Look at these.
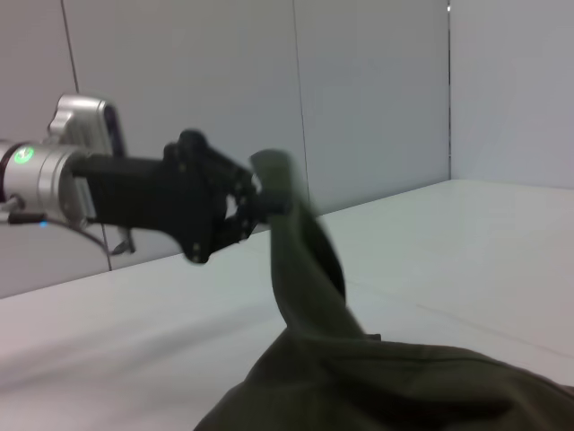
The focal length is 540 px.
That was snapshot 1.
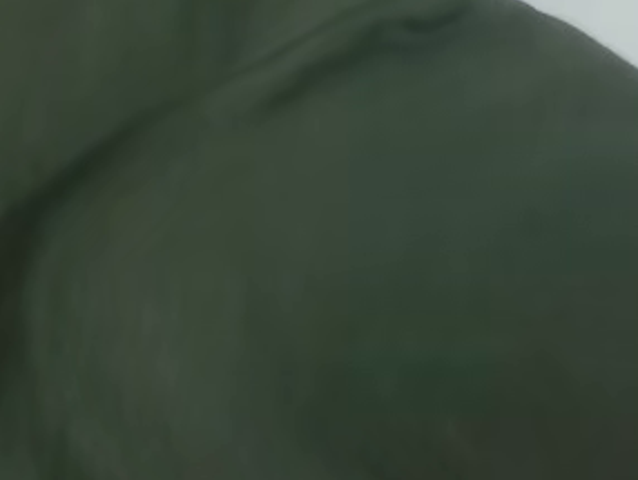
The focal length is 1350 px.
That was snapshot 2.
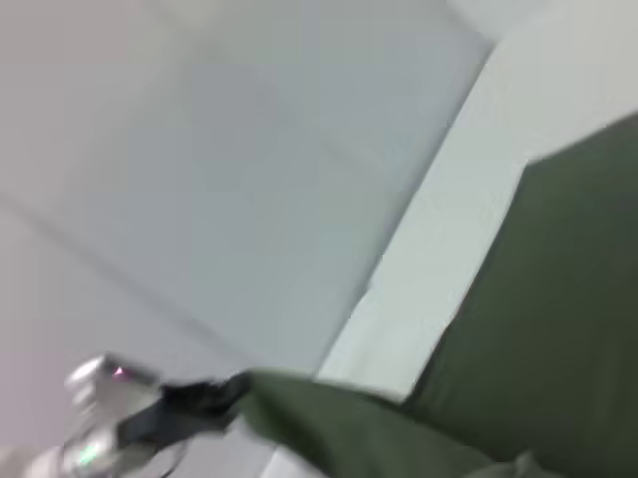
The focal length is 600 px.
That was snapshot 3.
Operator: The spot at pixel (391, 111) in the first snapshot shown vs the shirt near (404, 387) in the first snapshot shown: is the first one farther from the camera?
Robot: Yep.
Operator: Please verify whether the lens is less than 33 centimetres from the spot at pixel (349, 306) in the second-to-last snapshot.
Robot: Yep.
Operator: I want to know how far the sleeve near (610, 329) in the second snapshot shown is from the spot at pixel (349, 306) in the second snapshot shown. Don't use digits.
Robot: Four centimetres.
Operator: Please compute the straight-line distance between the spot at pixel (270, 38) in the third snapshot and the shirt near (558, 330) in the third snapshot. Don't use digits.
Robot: Seventy-six centimetres.
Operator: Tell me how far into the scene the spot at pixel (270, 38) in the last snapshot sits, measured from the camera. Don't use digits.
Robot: One hundred seven centimetres.
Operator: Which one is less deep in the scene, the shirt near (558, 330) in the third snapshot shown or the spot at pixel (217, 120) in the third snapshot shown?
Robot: The shirt near (558, 330) in the third snapshot shown.
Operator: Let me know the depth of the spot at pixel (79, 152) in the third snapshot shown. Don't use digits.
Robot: Ninety-one centimetres.
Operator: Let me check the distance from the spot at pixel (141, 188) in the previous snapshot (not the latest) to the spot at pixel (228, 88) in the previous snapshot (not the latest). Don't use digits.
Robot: Two centimetres.
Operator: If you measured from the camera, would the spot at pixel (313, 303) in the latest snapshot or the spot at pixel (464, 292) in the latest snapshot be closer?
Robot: The spot at pixel (464, 292) in the latest snapshot.
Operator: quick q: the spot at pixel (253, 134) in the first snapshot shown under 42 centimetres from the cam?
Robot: Nope.
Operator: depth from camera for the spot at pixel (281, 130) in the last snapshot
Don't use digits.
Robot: One hundred five centimetres.
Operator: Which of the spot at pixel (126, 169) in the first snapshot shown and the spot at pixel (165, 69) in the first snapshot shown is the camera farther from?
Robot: The spot at pixel (165, 69) in the first snapshot shown.
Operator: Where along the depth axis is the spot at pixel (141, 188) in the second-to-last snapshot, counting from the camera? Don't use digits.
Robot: Twenty-two centimetres.
